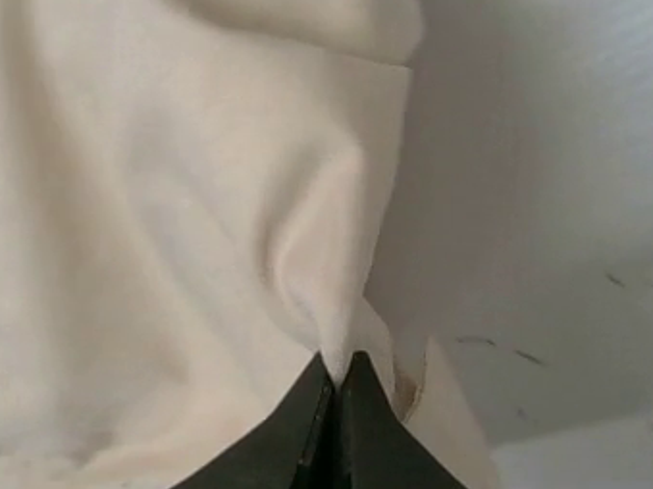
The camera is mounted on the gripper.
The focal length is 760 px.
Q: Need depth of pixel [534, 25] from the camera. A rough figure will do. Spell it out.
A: twenty-five centimetres
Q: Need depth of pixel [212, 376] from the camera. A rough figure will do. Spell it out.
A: thirty centimetres
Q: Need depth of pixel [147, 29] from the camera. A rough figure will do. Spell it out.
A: twenty-five centimetres
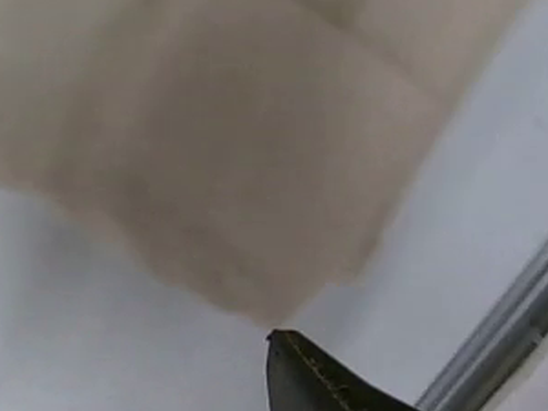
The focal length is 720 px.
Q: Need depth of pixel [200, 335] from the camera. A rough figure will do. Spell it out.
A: twenty-six centimetres
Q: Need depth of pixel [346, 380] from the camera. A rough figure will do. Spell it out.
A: eleven centimetres
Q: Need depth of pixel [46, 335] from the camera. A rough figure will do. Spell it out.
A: twenty-four centimetres
